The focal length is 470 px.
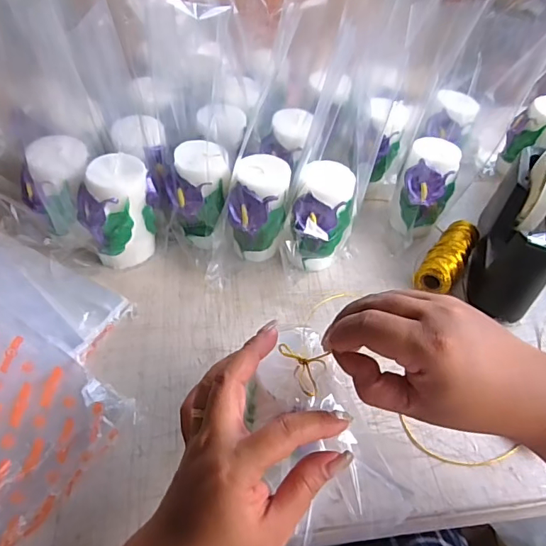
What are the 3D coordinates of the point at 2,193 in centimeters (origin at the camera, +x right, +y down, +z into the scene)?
(-26.1, -7.6, 45.4)

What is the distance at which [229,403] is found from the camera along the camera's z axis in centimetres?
27.3

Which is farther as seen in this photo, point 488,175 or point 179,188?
point 488,175

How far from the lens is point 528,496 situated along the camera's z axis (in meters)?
0.37

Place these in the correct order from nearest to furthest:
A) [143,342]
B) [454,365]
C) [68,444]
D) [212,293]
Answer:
[454,365] < [68,444] < [143,342] < [212,293]

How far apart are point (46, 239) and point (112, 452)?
0.822ft

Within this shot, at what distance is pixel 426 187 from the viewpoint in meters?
0.51

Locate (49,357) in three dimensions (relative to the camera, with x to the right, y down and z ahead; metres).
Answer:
(-0.183, 0.070, 0.387)

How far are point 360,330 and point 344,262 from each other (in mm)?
276

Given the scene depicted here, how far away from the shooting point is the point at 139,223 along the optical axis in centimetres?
45.5

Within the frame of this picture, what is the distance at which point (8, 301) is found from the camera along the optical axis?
421mm

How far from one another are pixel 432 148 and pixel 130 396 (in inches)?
15.21

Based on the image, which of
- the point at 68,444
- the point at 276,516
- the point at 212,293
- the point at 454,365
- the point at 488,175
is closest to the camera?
the point at 454,365

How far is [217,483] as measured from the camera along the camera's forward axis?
0.811 feet

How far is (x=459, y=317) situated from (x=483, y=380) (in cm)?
3.3

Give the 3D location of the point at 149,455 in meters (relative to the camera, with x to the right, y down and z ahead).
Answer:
(-0.097, 0.144, 0.370)

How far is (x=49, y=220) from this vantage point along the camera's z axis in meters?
0.45

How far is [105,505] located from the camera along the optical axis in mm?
343

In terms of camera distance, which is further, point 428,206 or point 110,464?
point 428,206

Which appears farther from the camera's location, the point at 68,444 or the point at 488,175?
the point at 488,175

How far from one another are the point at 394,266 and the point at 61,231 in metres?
0.35

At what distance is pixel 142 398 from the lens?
0.40 metres

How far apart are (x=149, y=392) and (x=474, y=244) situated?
37.9cm
